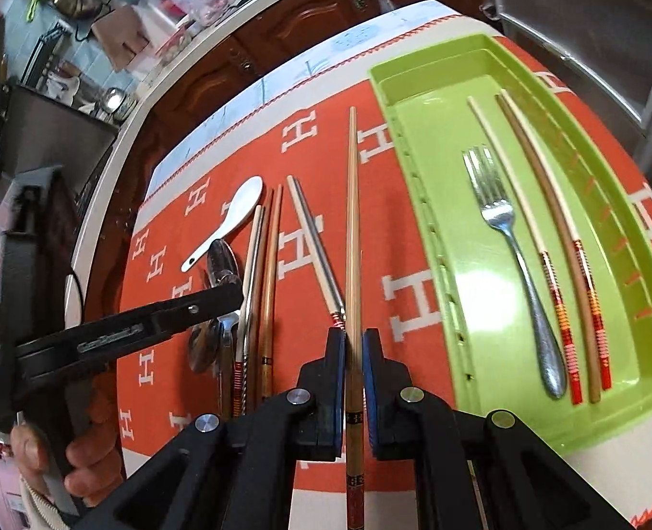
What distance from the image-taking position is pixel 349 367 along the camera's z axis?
0.348 ft

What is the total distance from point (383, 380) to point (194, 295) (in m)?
0.128

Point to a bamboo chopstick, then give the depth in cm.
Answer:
(352, 224), 14.5 cm

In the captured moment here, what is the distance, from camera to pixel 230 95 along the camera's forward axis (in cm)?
76.4

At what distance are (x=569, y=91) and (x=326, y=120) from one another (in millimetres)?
253

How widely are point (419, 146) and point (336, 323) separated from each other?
15.4 centimetres

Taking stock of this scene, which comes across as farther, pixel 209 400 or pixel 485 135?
pixel 209 400

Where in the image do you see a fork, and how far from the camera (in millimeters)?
(499, 216), 162 millimeters

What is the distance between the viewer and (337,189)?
24.8 centimetres

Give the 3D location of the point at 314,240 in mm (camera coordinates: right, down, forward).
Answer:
(-9, -20, 236)

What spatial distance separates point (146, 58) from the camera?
0.787 m

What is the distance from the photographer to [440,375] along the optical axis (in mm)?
156

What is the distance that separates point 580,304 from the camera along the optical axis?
119mm

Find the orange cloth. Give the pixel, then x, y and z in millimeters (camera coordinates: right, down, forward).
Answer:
(405,244), at (55, -14, 198)

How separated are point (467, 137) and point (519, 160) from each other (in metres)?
0.047

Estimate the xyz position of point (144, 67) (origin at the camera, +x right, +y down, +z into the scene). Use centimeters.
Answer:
(-71.9, -74.9, 77.8)

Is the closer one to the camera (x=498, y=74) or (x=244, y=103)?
(x=498, y=74)

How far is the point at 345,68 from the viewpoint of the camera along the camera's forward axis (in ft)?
1.048

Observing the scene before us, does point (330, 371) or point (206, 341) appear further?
point (206, 341)

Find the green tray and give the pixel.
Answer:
(434, 244)

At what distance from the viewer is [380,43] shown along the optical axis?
1.027ft
